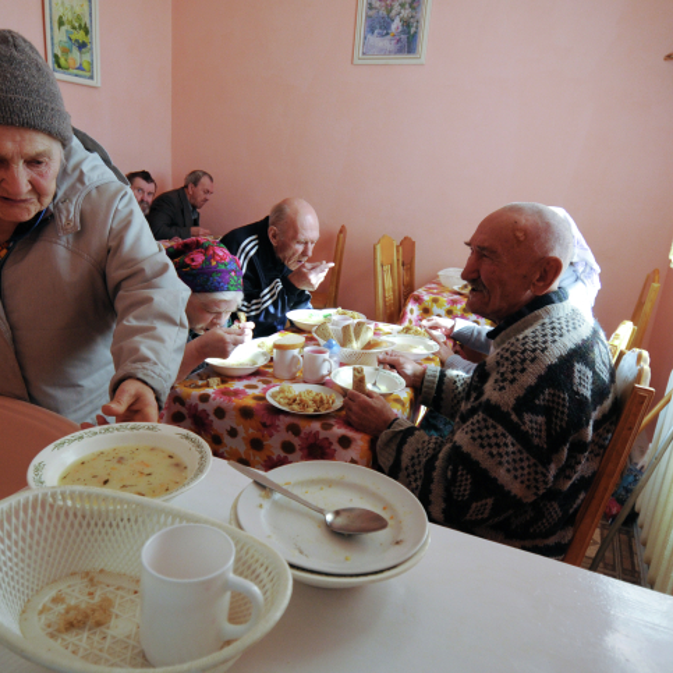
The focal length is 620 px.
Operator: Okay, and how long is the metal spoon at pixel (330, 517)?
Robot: 18.8 centimetres
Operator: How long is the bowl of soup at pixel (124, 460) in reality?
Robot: 21.9 centimetres
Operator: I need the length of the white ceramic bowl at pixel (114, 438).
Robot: 21.7 centimetres
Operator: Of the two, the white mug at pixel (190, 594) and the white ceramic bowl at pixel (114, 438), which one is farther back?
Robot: the white ceramic bowl
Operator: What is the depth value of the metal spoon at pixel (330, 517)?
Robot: 71.4 centimetres
